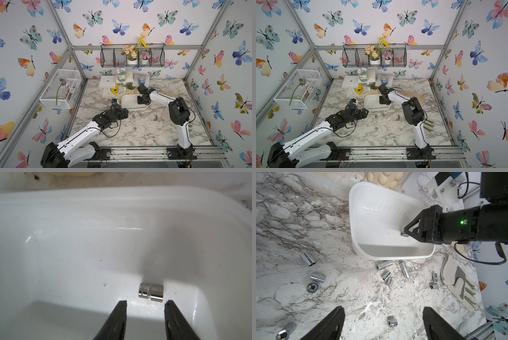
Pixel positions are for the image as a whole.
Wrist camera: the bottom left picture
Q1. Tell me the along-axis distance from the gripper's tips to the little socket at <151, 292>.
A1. 0.8 inches ahead.

